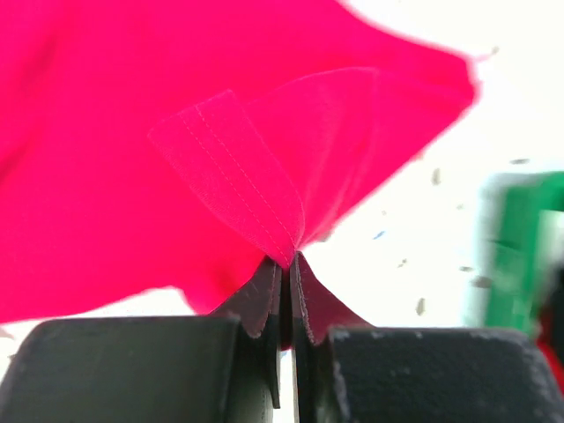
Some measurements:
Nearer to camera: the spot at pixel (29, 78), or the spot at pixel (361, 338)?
spot at pixel (361, 338)
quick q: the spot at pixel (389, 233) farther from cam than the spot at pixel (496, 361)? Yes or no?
yes
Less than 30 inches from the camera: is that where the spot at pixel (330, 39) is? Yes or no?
yes
